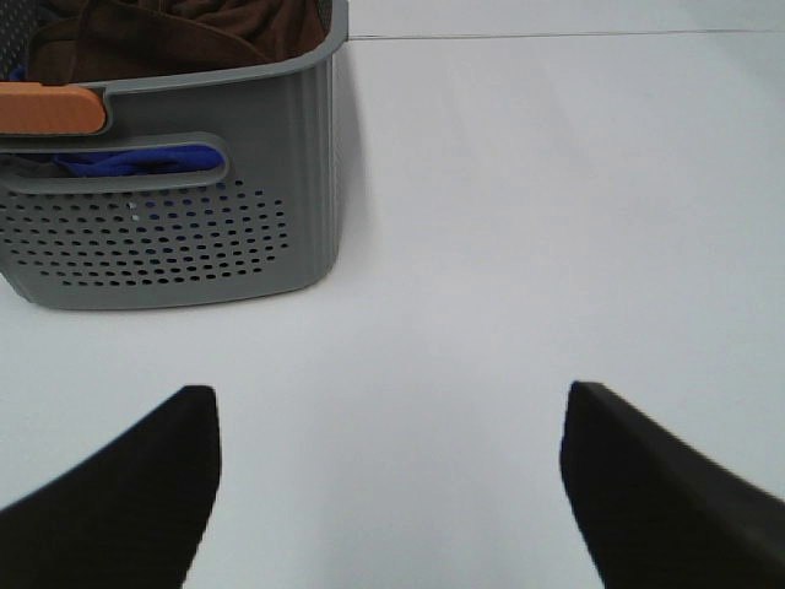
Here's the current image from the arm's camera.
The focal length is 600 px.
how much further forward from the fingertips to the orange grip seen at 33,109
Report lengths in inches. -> 7.7
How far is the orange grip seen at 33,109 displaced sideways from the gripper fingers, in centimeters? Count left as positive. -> 16.5
